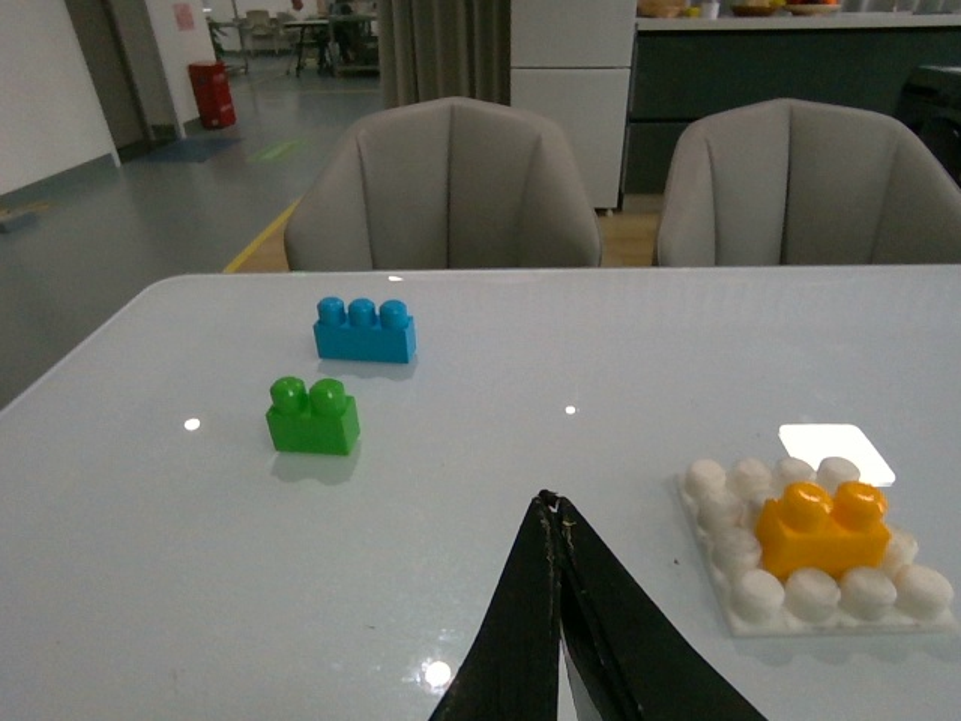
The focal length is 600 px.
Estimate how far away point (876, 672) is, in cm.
31.7
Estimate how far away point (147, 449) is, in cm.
50.1
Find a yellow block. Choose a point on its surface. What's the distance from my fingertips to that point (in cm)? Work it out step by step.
Where the fingertips would meet: at (533, 495), depth: about 10.2 cm
Yellow block: at (808, 529), depth: about 34.0 cm
Forward = object depth - fingertip depth = 34.0 - 10.2 = 23.8 cm
Right of the fingertips: about 17.8 cm
Down from the fingertips: about 7.0 cm
Distance = sqrt(forward^2 + right^2 + down^2) = sqrt(23.8^2 + 17.8^2 + 7.0^2) = 30.5 cm
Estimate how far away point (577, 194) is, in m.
0.894
